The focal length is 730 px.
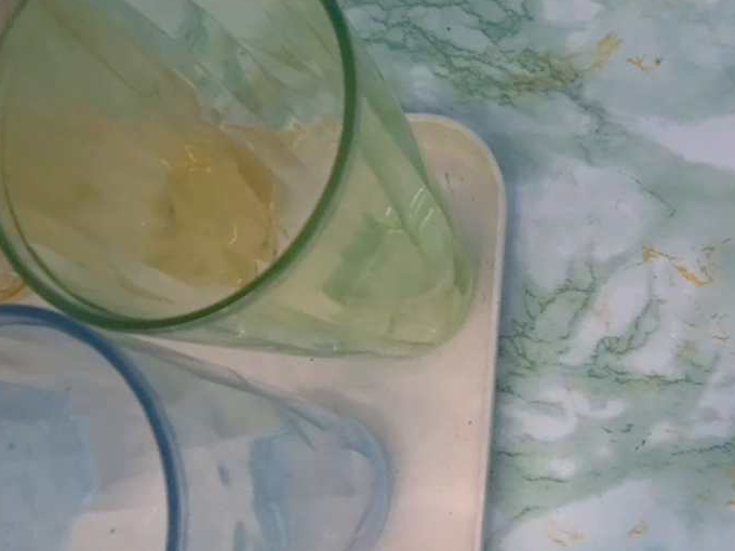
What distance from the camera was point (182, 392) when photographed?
0.530 feet

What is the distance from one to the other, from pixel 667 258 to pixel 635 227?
0.055 ft

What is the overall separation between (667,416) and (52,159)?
19.8cm

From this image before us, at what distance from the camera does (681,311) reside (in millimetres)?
252

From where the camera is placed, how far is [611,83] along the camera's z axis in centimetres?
28.2

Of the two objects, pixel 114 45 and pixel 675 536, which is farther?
pixel 675 536

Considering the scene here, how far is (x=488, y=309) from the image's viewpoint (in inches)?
10.84

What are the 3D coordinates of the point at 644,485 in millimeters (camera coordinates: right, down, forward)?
(101, 70, 242)

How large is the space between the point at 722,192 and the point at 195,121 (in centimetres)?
18.0

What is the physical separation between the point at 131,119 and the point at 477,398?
13.9 cm

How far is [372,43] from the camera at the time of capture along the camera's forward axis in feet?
1.05

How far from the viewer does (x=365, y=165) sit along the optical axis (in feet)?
0.51

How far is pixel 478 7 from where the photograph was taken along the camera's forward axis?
1.012 ft

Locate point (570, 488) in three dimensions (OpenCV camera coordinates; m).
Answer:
(0.075, 0.073, 0.252)

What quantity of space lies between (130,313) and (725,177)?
0.21 meters

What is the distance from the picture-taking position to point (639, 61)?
0.28 meters

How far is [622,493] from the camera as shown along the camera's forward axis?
9.63 inches

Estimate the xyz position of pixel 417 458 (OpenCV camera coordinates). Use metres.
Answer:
(0.021, 0.065, 0.274)

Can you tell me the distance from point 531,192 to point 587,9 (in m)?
0.07
